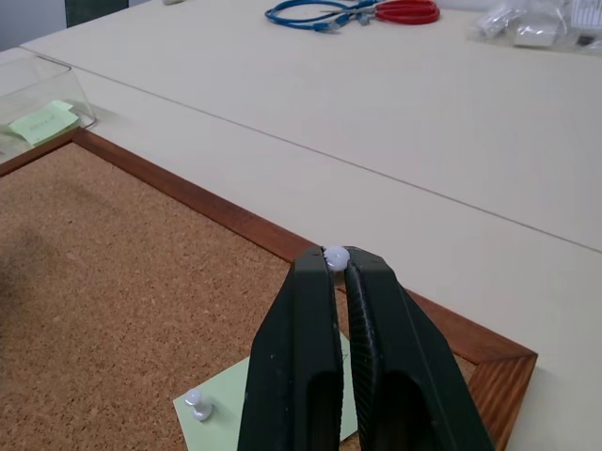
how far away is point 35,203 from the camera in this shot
~260 mm
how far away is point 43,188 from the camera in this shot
~274 mm
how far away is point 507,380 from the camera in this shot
~142 mm
